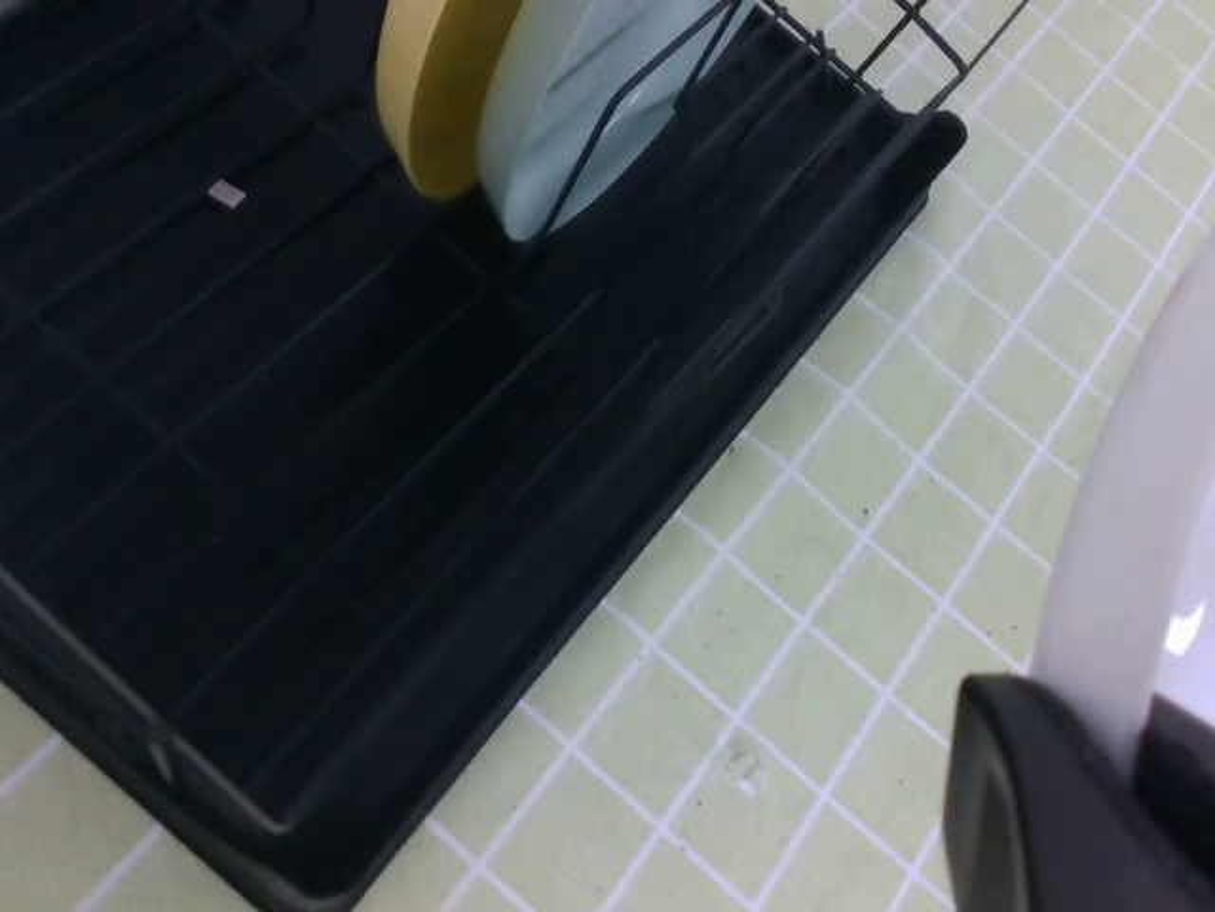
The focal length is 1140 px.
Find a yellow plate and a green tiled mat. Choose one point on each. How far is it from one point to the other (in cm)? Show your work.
Yellow plate: pixel (439, 95), depth: about 34.3 cm
Green tiled mat: pixel (853, 534), depth: about 45.2 cm
Offset in the image plane: about 20.1 cm
Depth offset = 45.2 - 34.3 = 10.9 cm
Straight-line distance = sqrt(offset in the image plane^2 + depth offset^2) = sqrt(20.1^2 + 10.9^2) = 22.9 cm
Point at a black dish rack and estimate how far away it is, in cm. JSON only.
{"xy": [380, 475], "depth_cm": 38.0}
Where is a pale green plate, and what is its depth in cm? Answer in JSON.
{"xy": [572, 114], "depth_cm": 36.0}
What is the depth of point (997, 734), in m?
0.098
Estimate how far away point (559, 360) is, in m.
0.418
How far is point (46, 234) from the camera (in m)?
0.386
